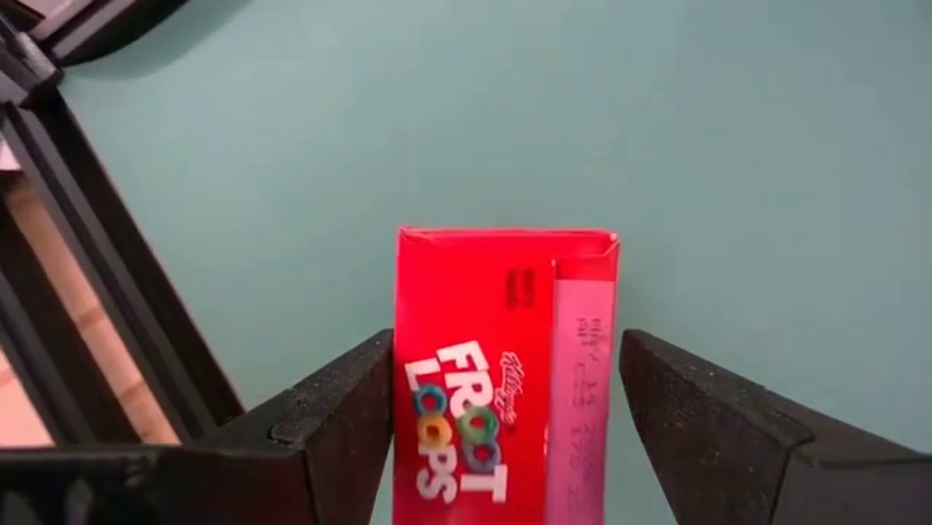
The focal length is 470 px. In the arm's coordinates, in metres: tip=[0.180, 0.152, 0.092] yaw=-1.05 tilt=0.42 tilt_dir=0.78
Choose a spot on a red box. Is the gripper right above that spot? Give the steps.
Red box: pixel (503, 371)
Going straight down, the gripper lands at: (513, 349)
Offset right in the image ≈ -0.001 m
Offset up in the image ≈ -0.002 m
Image right, in the arm's axes = (cos(yaw), sin(yaw)) = (cos(-1.05), sin(-1.05)) = (0.498, -0.867)
Image up, in the arm's axes = (-sin(yaw), cos(yaw)) = (0.867, 0.498)
Move = offset right × image right + offset up × image up = -0.001 × (0.498, -0.867) + (-0.002) × (0.867, 0.498) = (-0.002, 0.000) m
Goal = tip + move = (0.180, 0.152) + (-0.002, 0.000) = (0.178, 0.152) m
Distance to move = √((-0.002)² + 0.000²) = 0.002 m
Lined up (within 0.02 m)? 0.002 < 0.02, so yes
